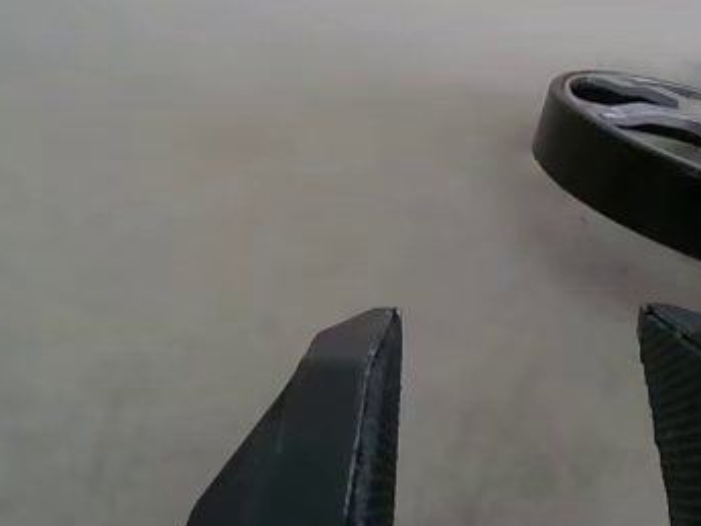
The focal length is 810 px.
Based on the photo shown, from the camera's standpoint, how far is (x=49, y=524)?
10.7 cm

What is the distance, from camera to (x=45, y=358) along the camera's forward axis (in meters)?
0.13

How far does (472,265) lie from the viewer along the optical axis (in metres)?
0.15

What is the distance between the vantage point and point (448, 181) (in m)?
0.17

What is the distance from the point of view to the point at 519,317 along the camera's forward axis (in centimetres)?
14.2

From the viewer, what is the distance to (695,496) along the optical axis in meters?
0.08

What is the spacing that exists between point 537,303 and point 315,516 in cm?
9.2

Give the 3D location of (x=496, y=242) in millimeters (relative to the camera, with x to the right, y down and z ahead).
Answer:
(29, -4, 160)

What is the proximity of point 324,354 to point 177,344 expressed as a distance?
0.05 metres

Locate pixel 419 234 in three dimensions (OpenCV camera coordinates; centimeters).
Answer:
(1.4, -0.6, 16.1)

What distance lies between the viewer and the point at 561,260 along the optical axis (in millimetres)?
157

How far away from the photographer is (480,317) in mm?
141

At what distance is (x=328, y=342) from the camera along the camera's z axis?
96mm

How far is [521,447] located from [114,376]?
64 millimetres

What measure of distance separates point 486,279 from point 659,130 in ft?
0.16

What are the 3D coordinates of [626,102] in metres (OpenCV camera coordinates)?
(0.058, -0.034, 0.164)
